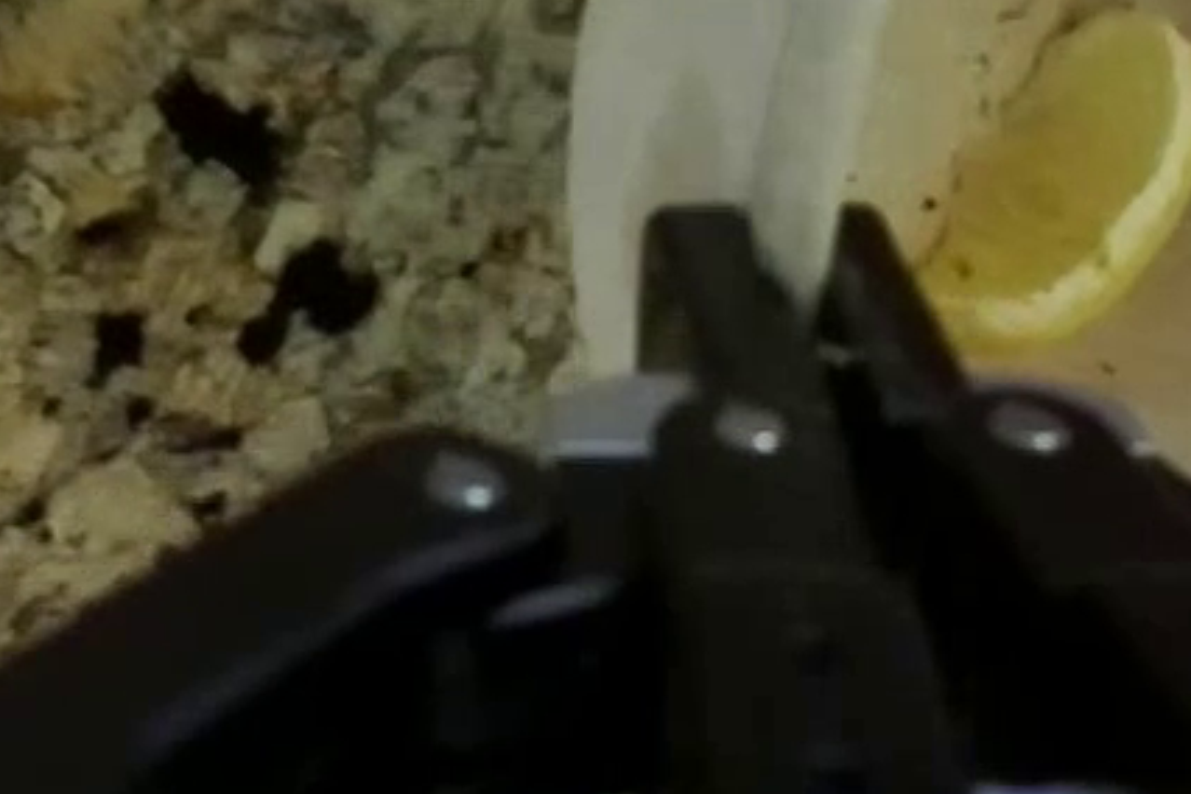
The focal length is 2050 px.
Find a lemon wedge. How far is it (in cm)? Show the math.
Position in the image: (1083, 171)
Edges: (993, 128), (1155, 252)
Apparent size = √((1155 − 993)² + (252 − 128)²) = 204 px
Actual size ≈ 2.8 cm
Distance from the camera = focal length × actual size ÷ apparent size = 2050 × 2.8 ÷ 204 = 28.1 cm
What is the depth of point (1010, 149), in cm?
28.7
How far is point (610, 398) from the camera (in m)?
0.136
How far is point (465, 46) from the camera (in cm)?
35.7
